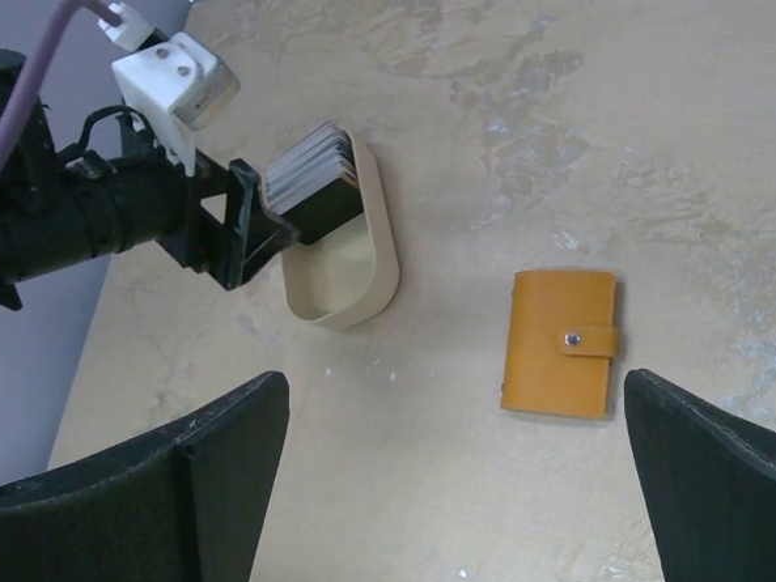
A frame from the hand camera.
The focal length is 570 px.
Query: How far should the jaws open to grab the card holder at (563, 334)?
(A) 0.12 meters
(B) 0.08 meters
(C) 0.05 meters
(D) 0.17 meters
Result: (B) 0.08 meters
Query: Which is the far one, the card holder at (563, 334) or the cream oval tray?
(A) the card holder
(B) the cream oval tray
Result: (B) the cream oval tray
